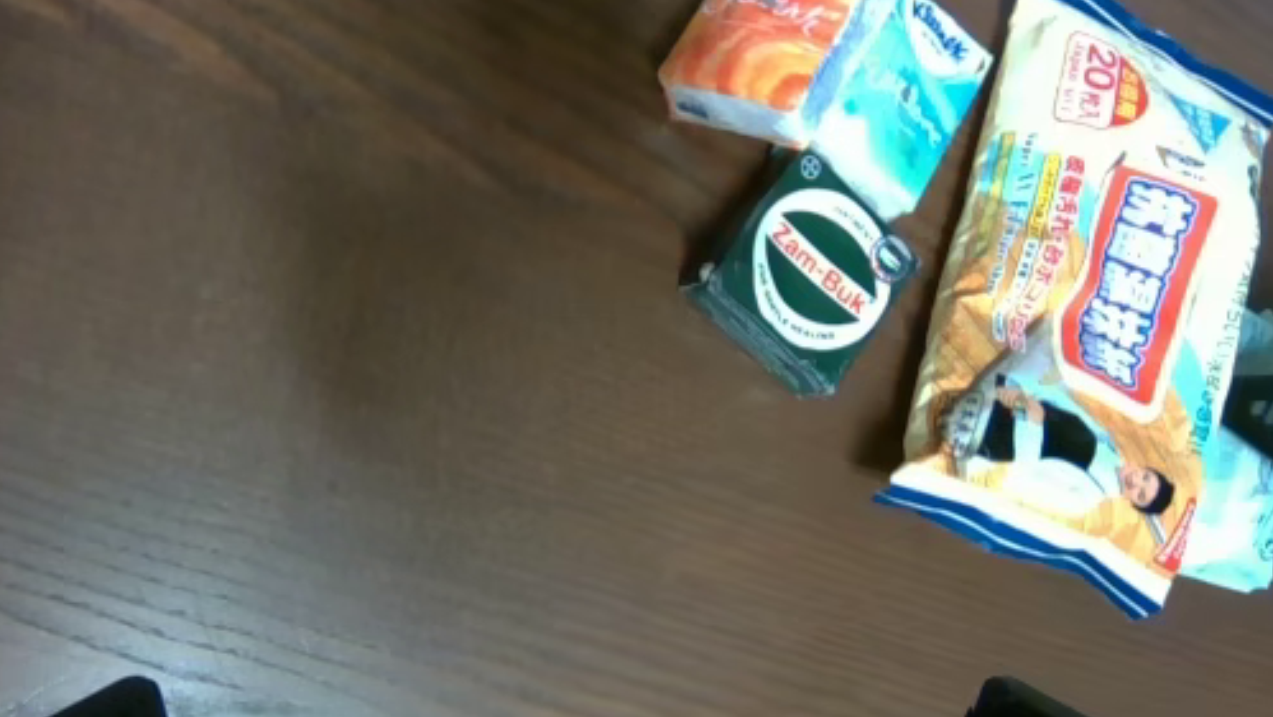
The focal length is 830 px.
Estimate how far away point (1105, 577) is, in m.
0.307
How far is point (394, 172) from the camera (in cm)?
26.9
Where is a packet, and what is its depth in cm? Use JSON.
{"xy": [1082, 338], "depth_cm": 29.5}
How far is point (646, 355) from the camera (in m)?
0.292
